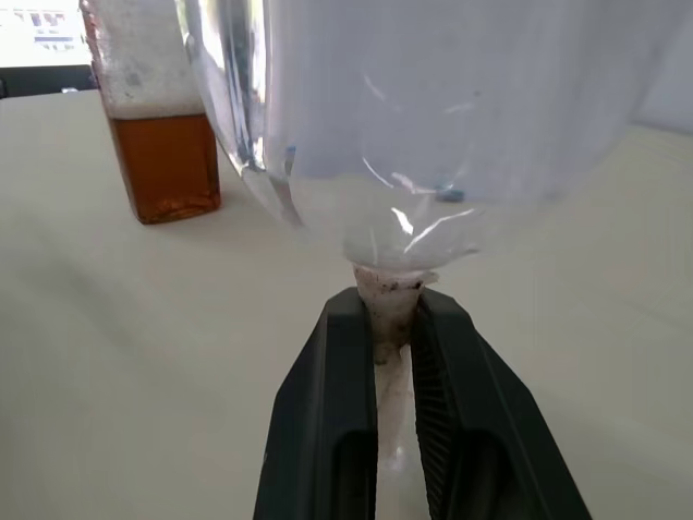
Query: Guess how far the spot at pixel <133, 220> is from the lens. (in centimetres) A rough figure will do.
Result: 27 cm
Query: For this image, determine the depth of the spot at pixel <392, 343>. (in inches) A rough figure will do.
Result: 3 in
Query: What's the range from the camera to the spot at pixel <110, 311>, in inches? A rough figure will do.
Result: 8 in
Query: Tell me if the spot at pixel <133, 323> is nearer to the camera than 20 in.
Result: yes
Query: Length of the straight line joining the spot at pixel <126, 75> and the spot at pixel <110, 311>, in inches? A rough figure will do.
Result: 5 in
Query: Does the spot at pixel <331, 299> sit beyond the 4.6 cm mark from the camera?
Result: yes
